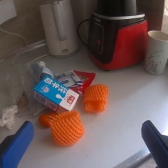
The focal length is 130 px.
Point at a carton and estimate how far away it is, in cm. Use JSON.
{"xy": [56, 96], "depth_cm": 31.4}
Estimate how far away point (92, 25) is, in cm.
43.3
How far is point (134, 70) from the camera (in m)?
0.450
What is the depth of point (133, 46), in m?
0.411
